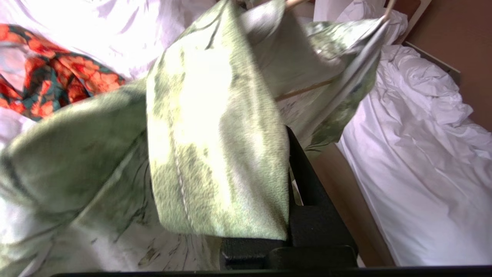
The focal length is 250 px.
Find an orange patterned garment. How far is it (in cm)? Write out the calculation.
Position in the image: (67, 78)
Edge pixels: (32, 119), (64, 48)
Span in the image = √((64 − 32)² + (119 − 48)²) = 78 px
Real span ≈ 22.7 cm
Depth = focal length × real span / span in the image = 250 × 22.7 / 78 = 72.8 cm
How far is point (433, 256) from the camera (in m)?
1.02
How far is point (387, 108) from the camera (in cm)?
127.4
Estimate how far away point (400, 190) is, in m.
1.11
